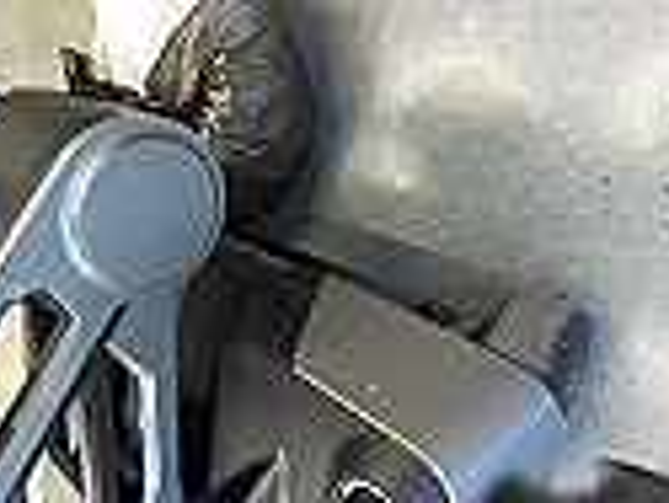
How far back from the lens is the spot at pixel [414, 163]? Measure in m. approximately 0.534 m
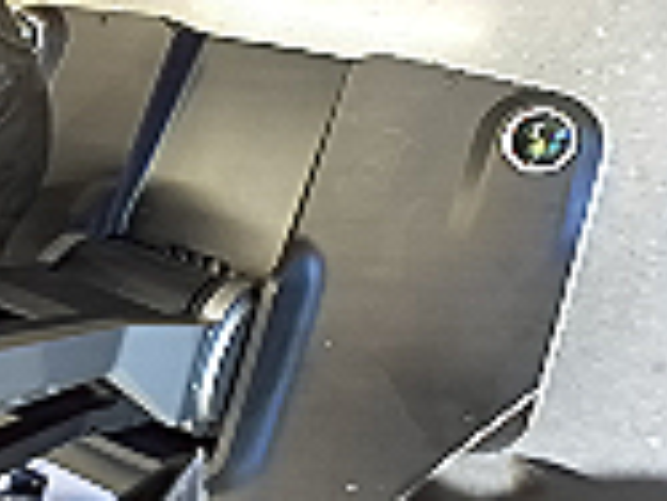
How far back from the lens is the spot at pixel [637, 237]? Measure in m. approximately 0.643 m
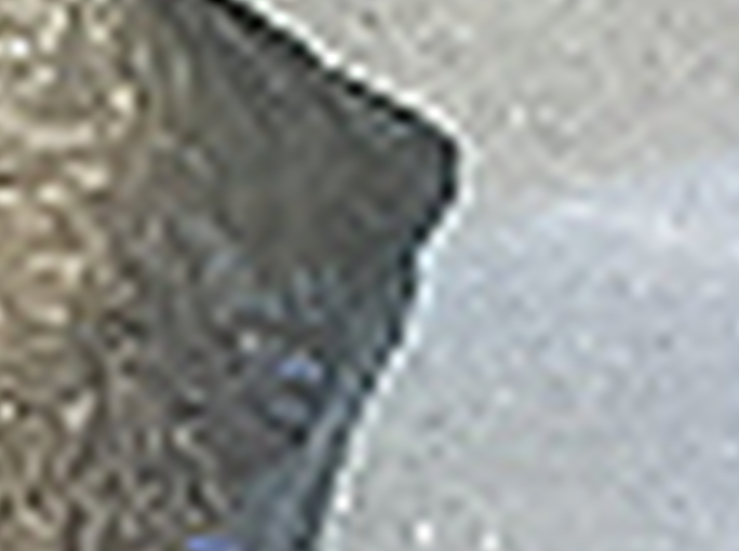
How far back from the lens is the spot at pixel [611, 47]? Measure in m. approximately 0.819 m
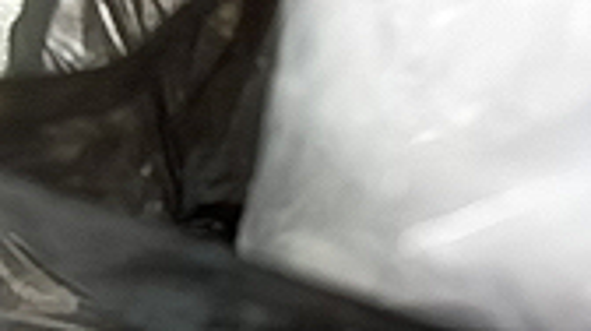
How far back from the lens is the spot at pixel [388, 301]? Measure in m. approximately 0.137 m
